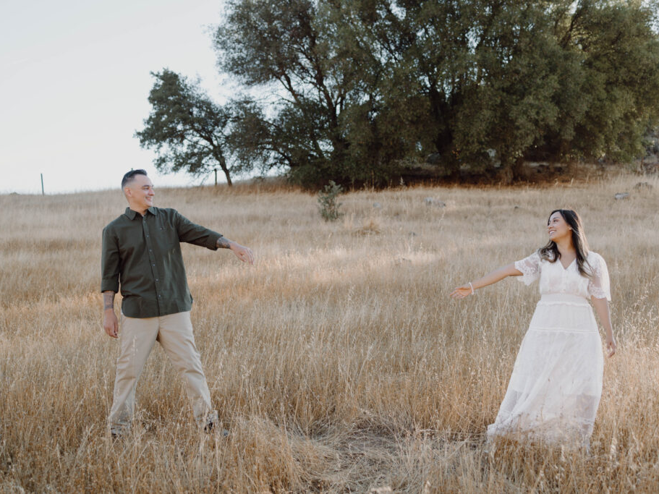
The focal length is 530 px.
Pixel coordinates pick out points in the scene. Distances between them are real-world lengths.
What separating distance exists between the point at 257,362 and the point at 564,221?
10.7ft

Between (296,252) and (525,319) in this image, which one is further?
(296,252)

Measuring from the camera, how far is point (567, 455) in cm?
349

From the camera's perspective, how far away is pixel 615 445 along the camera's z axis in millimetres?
3442

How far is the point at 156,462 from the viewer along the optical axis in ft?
11.3

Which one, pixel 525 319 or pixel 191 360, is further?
pixel 525 319

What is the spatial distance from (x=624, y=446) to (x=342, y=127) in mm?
25330

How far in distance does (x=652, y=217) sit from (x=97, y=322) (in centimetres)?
1663

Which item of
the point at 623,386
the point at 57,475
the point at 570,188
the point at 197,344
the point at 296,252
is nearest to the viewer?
the point at 57,475

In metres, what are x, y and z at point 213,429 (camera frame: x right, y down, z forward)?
(-0.90, 1.42, 4.11)

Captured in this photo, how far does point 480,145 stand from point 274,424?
23.6 meters

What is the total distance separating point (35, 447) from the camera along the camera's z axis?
3.93 meters

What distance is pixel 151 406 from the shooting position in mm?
4559

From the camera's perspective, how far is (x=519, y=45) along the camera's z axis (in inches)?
947

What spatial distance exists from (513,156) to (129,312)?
25.7 meters

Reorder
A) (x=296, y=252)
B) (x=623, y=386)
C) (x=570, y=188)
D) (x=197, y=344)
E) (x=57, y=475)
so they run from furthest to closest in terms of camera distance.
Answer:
1. (x=570, y=188)
2. (x=296, y=252)
3. (x=197, y=344)
4. (x=623, y=386)
5. (x=57, y=475)

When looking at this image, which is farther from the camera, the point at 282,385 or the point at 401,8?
the point at 401,8

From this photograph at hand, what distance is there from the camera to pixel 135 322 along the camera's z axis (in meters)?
4.03

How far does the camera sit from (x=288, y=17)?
2997 centimetres

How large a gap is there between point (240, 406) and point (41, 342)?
9.63 ft

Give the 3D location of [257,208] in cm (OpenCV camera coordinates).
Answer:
(-293, -155, 2145)

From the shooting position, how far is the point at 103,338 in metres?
6.32

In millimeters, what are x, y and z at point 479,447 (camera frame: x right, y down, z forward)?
(1153, 1542, 4044)
